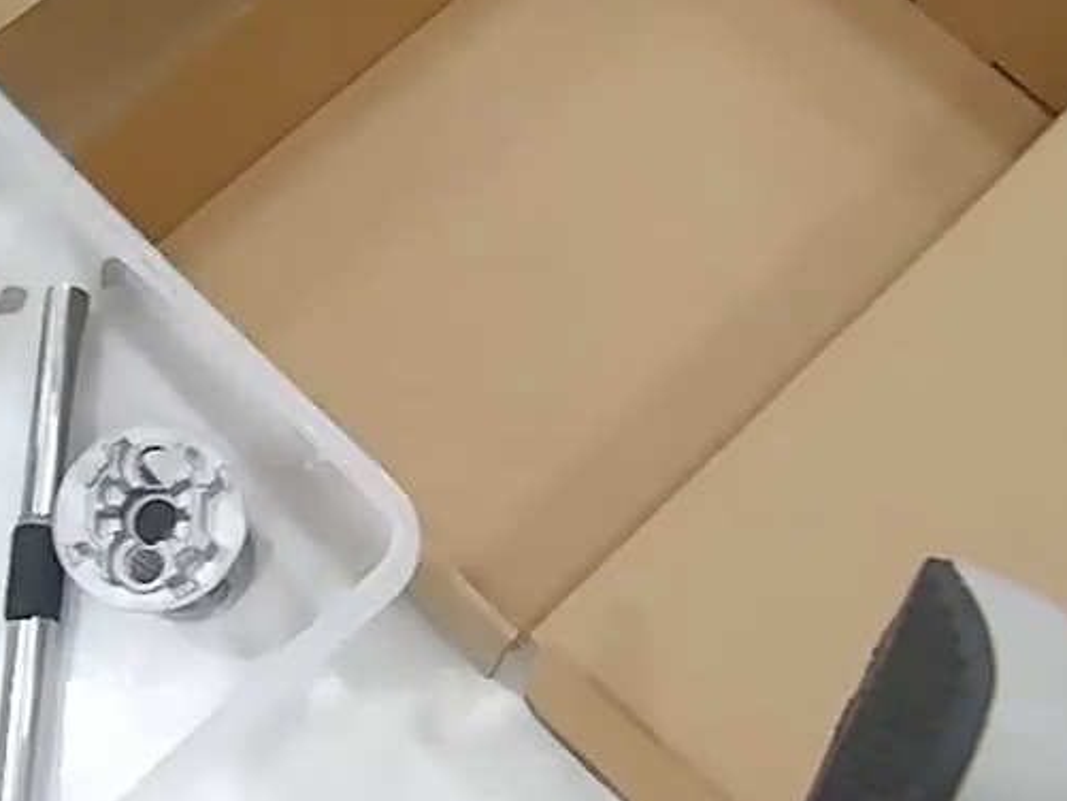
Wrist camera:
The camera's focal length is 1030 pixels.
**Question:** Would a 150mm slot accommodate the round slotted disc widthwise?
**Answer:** yep

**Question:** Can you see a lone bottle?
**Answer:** nope

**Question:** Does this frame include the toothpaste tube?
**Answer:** nope

